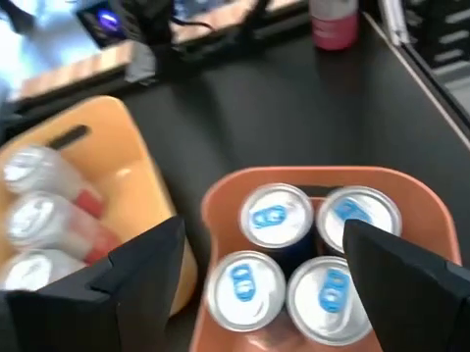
**Question:** Tallying items from right to left across the image, does the silver-white soda can at x=49, y=225 get tallied before the blue-labelled can at x=276, y=211?
A: yes
B: no
**Answer:** B

**Question:** Seen from the camera, would moving leftward make the gripper's sideways miss of the silver-white soda can at x=49, y=225 worse?
A: yes
B: no
**Answer:** B

